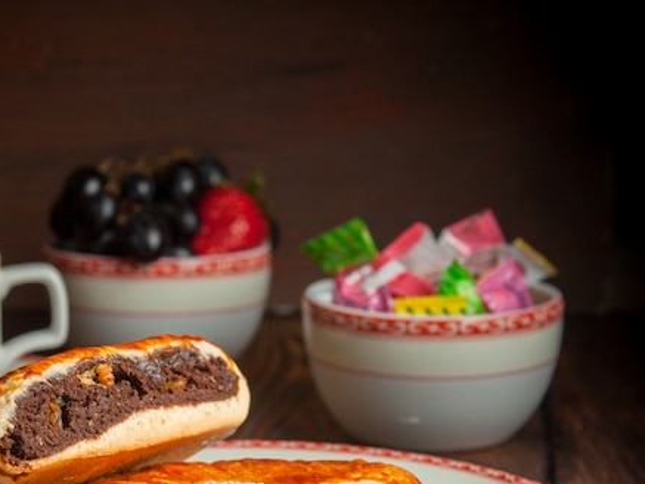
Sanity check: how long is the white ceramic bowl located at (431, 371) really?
Around 8.8 centimetres
